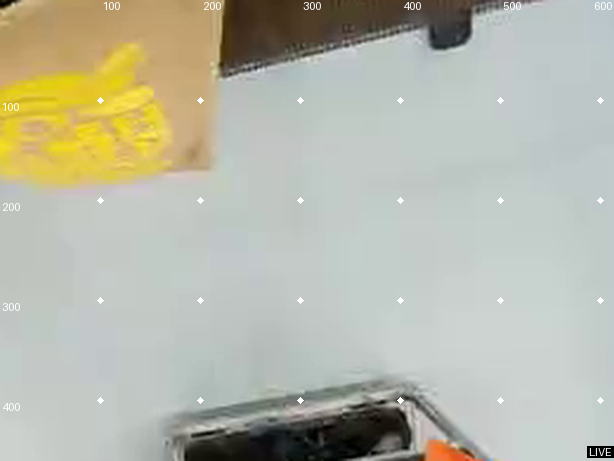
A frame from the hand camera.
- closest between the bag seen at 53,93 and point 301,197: the bag seen at 53,93
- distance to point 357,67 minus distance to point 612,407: -22.8 centimeters
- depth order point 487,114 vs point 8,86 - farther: point 487,114
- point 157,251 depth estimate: 112.5 centimeters
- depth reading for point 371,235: 121.7 centimeters
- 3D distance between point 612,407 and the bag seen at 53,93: 148.8 centimeters
